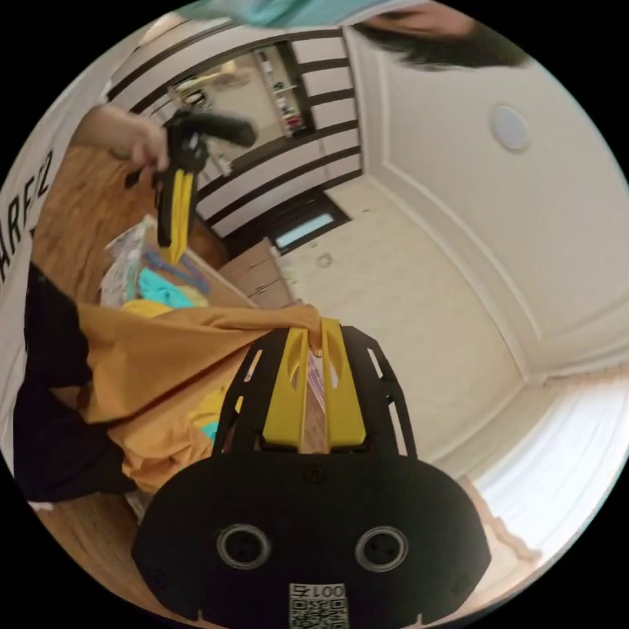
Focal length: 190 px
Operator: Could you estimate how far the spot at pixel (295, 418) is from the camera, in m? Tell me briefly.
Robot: 0.06 m.
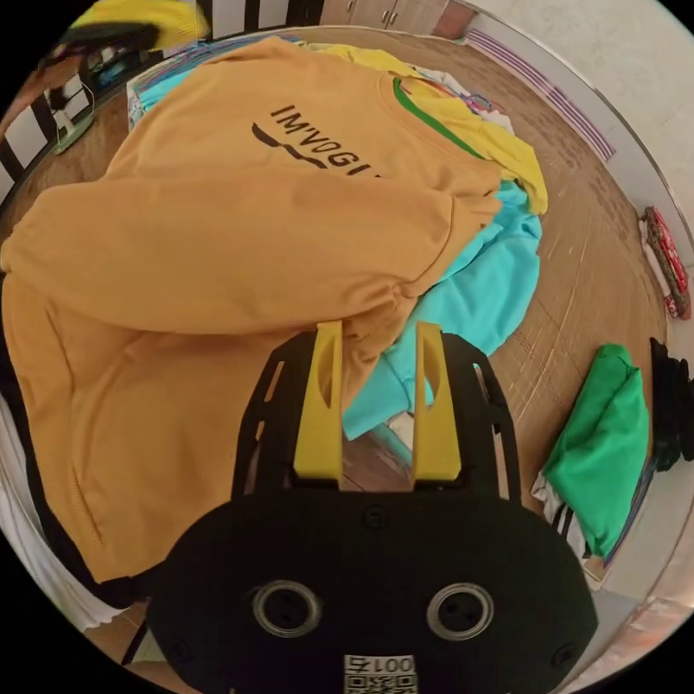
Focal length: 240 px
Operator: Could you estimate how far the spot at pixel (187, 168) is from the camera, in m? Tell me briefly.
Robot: 0.18 m.
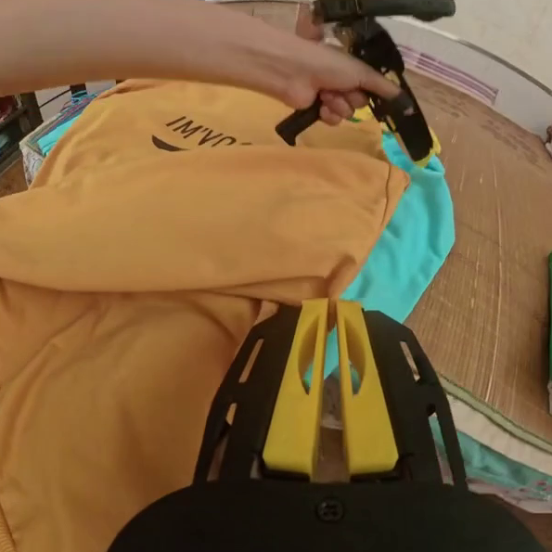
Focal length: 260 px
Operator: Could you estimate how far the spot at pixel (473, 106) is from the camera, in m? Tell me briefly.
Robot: 0.98 m.
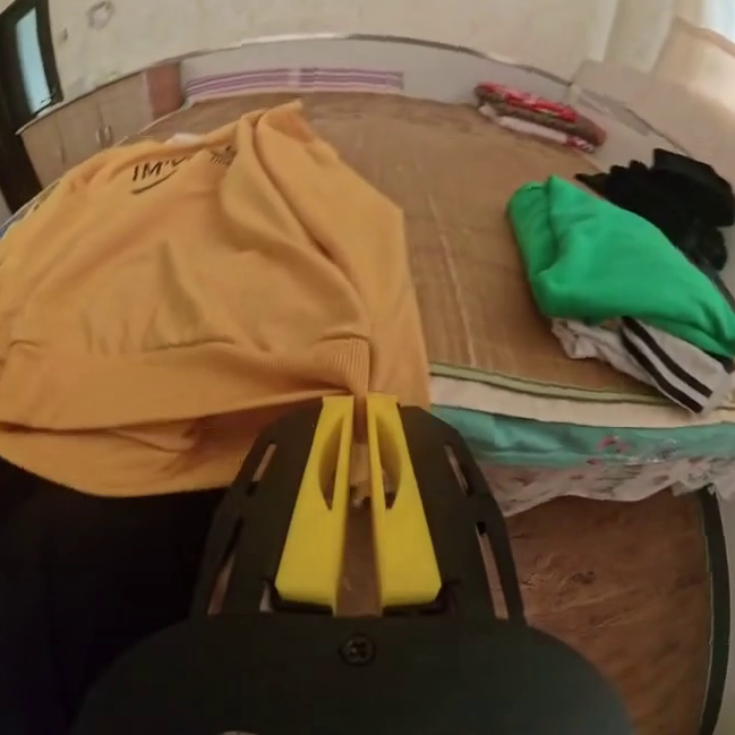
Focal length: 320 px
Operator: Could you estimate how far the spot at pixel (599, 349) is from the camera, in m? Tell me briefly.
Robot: 0.29 m.
